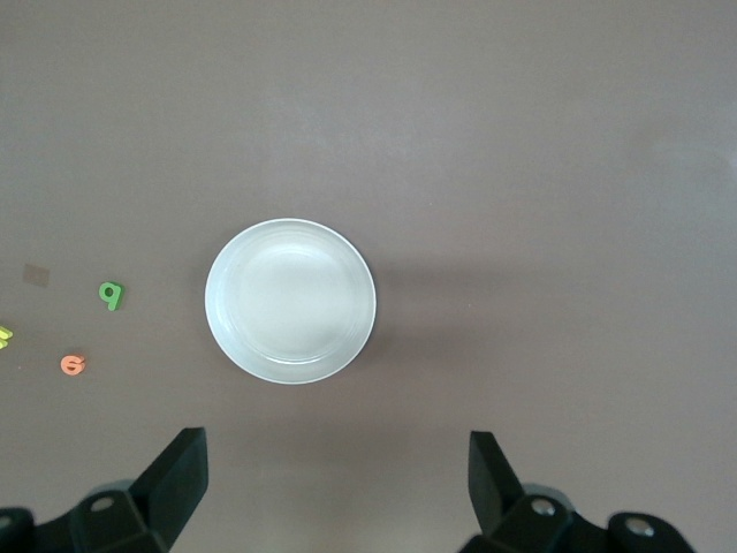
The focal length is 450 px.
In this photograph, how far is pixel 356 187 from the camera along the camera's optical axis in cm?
52.1

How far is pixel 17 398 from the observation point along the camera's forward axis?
1.843ft

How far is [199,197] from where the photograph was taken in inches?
20.48

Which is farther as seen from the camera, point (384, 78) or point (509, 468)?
point (384, 78)

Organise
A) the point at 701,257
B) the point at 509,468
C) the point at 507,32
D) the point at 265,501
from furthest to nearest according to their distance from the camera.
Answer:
the point at 265,501 → the point at 701,257 → the point at 507,32 → the point at 509,468

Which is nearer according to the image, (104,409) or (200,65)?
(200,65)

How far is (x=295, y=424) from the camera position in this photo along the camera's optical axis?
1.880 ft

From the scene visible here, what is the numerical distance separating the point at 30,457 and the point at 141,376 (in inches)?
7.51

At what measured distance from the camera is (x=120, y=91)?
19.60 inches

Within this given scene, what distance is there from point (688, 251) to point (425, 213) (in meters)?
0.33

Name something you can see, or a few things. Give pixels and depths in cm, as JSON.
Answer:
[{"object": "beige plate", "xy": [290, 300], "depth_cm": 54.0}]

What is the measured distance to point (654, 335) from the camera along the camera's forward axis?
55.8 centimetres

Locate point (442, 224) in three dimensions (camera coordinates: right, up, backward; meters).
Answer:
(0.085, 0.064, -0.530)

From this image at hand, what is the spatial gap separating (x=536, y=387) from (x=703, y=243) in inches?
10.53

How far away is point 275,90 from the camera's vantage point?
1.640 feet

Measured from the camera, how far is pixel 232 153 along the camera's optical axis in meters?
0.51

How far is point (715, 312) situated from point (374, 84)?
0.51 m

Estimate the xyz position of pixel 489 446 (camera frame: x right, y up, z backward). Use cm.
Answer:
(3.6, -5.0, -13.3)
